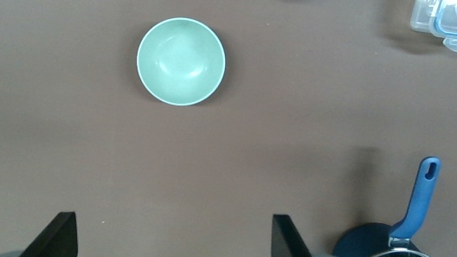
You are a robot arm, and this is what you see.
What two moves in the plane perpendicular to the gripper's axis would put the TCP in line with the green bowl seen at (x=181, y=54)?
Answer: left 1.5 centimetres / up 8.8 centimetres
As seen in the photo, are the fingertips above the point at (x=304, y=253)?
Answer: yes
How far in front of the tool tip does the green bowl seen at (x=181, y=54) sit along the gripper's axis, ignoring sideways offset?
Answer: 40.2 centimetres
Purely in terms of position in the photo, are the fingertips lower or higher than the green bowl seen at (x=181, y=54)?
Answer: lower
